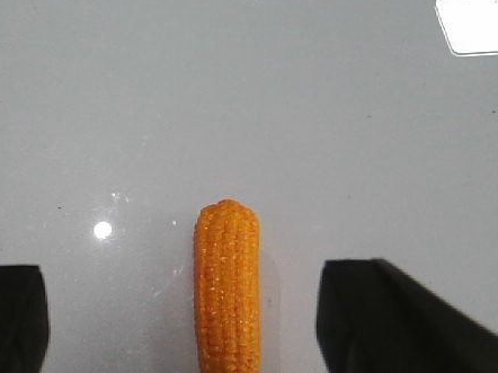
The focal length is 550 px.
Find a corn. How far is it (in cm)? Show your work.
Position in the image: (227, 304)
Endpoints: (195, 308), (259, 307)
Size in the image = sqrt((259 - 195)^2 + (308 - 307)^2) = 64 px
Real size ≈ 4.0 cm
Depth = focal length * real size / size in the image = 550 * 4.0 / 64 = 34.4 cm
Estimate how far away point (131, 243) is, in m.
0.425
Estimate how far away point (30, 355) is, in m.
0.100
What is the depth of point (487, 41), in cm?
50.5
